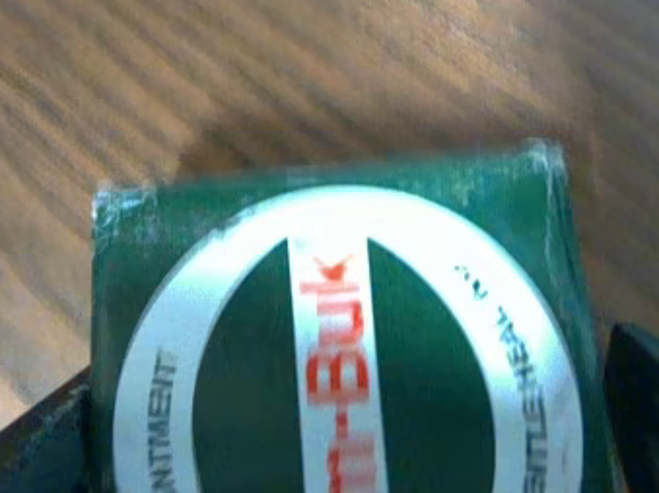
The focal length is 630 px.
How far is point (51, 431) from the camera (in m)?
0.07
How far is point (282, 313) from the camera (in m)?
0.07
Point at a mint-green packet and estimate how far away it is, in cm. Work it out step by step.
Location: (345, 346)
Endpoints: (93, 343), (591, 328)
Apparent size = √((591 − 93)² + (343 − 328)²) = 498 px
Real size ≈ 6.0 cm
Depth = focal length × real size ÷ apparent size = 630 × 6.0 ÷ 498 = 7.6 cm
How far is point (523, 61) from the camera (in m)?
0.11
